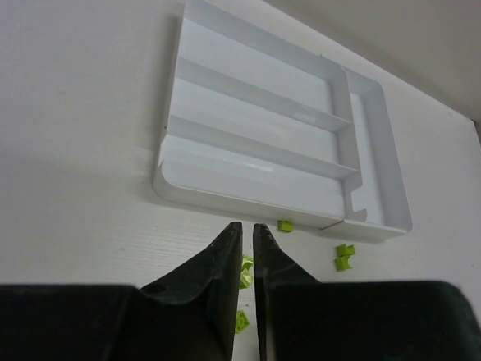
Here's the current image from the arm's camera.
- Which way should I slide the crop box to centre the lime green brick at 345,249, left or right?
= right
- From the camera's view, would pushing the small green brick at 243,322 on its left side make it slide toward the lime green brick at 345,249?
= yes
